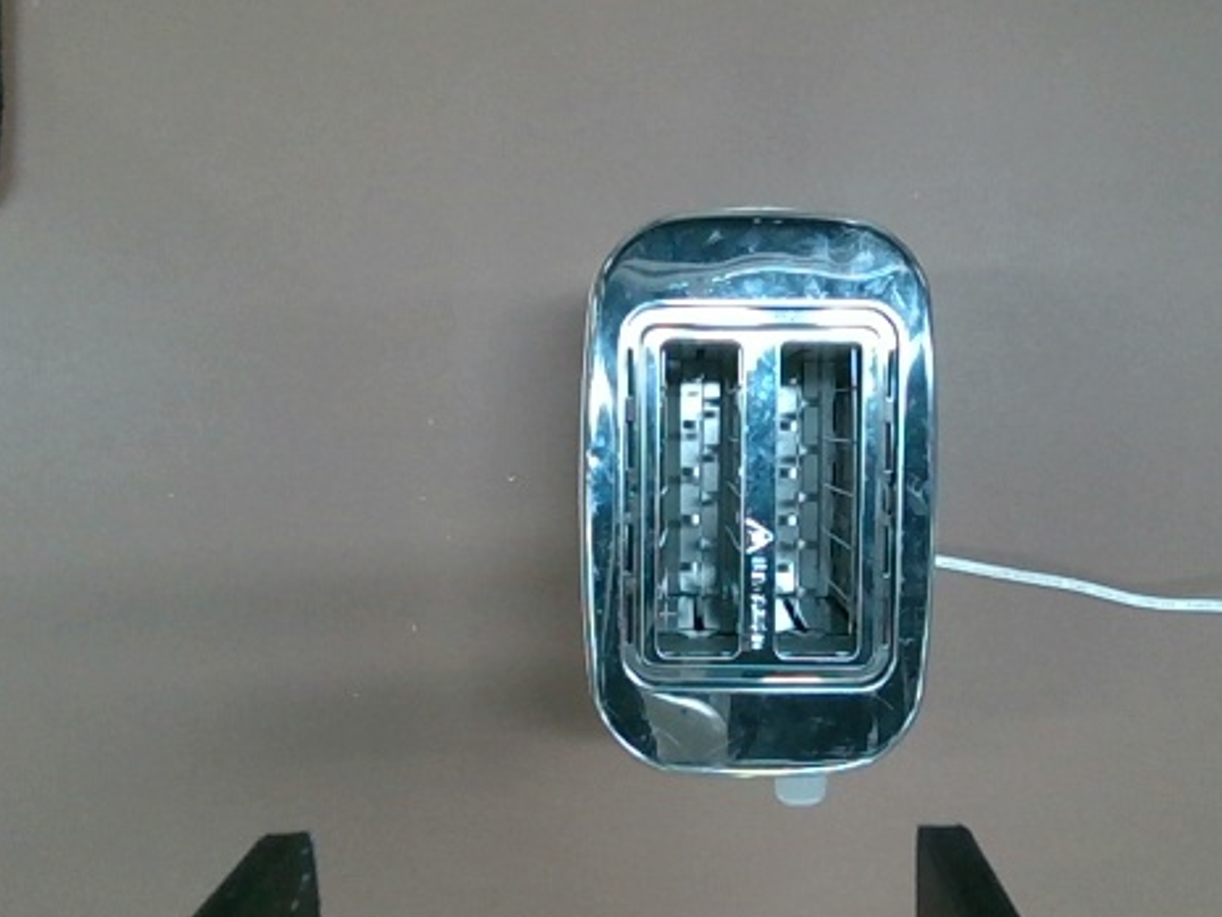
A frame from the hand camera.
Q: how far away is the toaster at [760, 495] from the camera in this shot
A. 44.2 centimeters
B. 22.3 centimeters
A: A. 44.2 centimeters
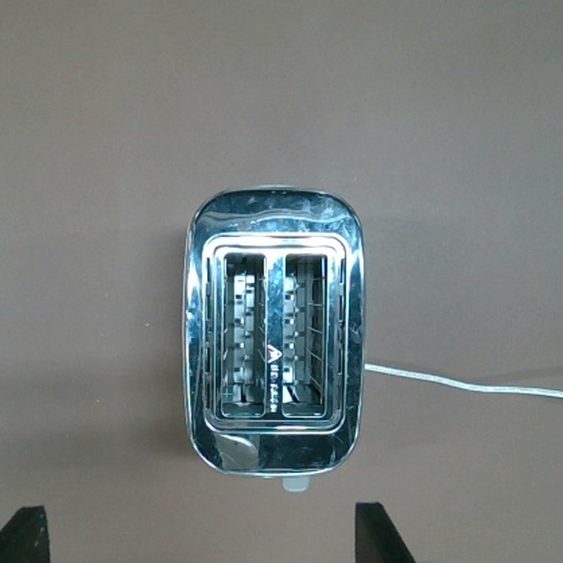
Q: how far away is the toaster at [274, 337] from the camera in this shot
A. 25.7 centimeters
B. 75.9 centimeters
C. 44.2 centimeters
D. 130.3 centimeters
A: C. 44.2 centimeters
